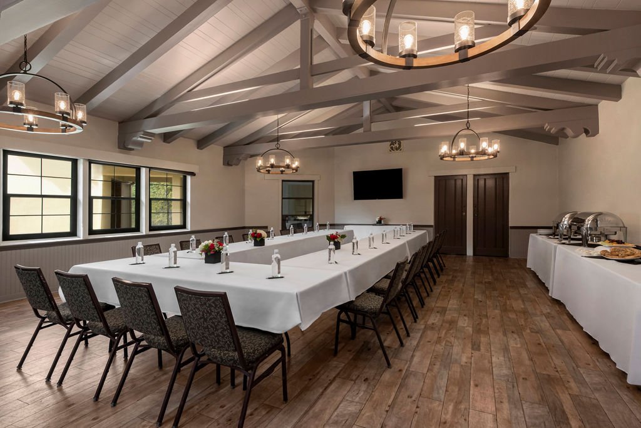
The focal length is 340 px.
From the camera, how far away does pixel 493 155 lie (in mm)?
5969

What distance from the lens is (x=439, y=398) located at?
2.30 metres

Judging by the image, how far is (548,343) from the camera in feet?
10.6

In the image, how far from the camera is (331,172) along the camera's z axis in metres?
10.5

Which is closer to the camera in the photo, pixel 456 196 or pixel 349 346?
pixel 349 346

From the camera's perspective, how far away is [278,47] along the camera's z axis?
5.55 m

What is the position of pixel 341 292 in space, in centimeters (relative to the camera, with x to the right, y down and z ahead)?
(18, 67, 287)

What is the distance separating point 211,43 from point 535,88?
185 inches

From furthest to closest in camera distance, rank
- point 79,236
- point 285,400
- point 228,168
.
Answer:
point 228,168
point 79,236
point 285,400

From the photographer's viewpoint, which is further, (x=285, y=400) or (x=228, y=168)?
(x=228, y=168)

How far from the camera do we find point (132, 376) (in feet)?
8.63

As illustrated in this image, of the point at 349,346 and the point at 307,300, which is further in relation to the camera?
the point at 349,346

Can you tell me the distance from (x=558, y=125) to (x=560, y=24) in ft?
9.76

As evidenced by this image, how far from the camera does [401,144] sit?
9758 mm

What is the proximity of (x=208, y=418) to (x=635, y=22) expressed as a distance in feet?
15.5

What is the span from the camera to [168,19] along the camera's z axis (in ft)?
13.5

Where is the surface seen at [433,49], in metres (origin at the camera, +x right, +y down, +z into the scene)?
(1.47, -2.14, 4.40)

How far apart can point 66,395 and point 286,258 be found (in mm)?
3364

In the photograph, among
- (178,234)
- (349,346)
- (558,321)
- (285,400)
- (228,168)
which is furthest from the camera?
(228,168)

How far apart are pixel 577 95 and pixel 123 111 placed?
23.2 feet

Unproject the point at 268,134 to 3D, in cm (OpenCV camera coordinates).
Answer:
(-133, -202, 865)

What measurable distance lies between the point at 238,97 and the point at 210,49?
1390mm

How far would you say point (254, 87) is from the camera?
580 cm
